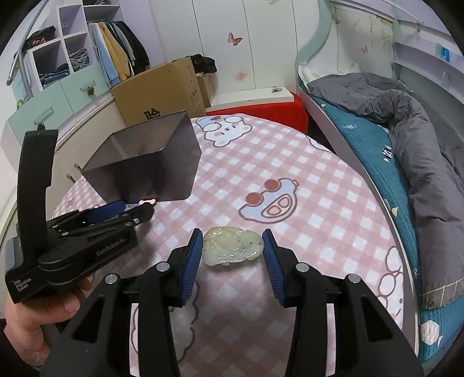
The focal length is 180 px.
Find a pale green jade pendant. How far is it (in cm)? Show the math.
Location: (232, 245)
Edge pixels: (233, 226), (233, 263)
Size in pixels = 263 - 226 = 37 px
Physical size: about 2.6 cm
Distance = focal length * physical size / size in pixels = 180 * 2.6 / 37 = 12.6 cm
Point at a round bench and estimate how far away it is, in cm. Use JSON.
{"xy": [319, 185], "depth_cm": 17.5}
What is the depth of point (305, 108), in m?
1.235
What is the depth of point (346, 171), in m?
0.180
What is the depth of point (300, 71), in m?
1.151
